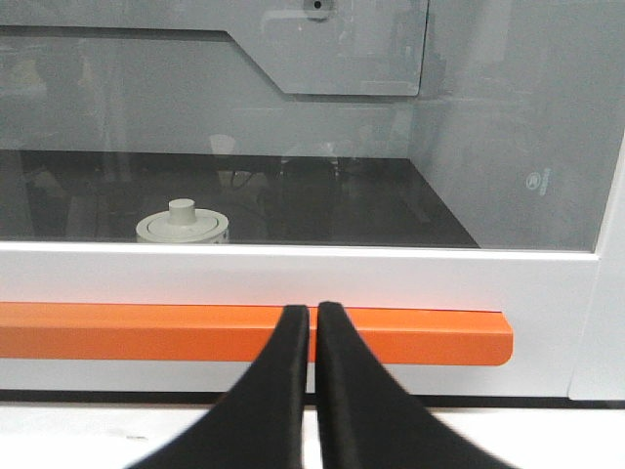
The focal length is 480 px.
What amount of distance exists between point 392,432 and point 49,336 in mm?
268

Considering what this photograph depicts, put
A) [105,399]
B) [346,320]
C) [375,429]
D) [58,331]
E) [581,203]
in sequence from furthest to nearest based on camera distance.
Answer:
[105,399], [581,203], [58,331], [346,320], [375,429]

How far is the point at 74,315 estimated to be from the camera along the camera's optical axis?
286 millimetres

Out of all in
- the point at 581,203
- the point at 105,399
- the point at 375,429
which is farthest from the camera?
the point at 105,399

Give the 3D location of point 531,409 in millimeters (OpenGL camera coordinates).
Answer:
(143, -129, -327)

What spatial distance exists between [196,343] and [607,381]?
26.7 centimetres

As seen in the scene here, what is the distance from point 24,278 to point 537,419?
0.334m

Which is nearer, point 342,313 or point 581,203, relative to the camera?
point 342,313

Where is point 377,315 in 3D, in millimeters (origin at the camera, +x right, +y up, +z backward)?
(37, -60, -298)

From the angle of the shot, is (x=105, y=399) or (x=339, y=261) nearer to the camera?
(x=339, y=261)

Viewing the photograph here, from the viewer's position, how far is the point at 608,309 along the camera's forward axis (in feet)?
0.987

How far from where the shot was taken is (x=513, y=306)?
0.991ft

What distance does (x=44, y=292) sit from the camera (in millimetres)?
291

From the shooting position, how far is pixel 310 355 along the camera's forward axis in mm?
259

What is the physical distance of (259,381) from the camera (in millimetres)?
82

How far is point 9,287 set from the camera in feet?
0.947

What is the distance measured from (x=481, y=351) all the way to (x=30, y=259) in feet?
0.890

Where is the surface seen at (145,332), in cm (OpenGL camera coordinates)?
(-9.9, -6.6, -27.8)

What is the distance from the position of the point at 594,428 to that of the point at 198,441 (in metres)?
0.334

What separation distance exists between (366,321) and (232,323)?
80 mm

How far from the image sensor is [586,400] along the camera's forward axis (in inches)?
13.04

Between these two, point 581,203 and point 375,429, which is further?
point 581,203

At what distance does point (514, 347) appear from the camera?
1.024 ft
